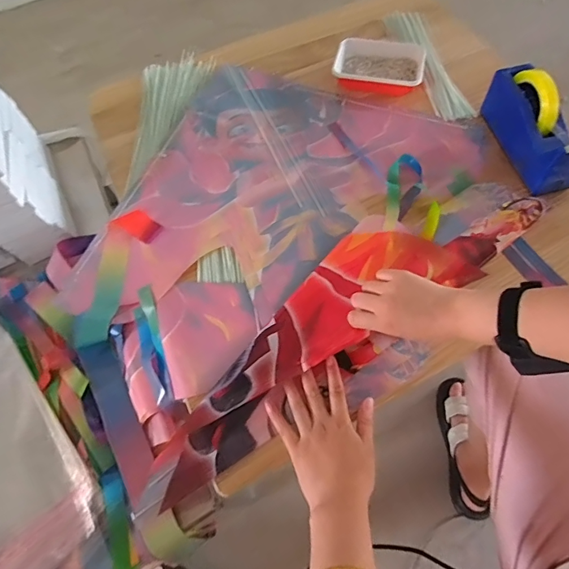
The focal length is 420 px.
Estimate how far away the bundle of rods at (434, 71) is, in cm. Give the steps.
Edge pixels: (397, 12), (459, 120)
Real size ≈ 25.0 cm
Apparent size = √((459 - 397)² + (120 - 12)²) = 125 px
Depth = focal length · real size / apparent size = 420 · 25.0 / 125 = 84.0 cm
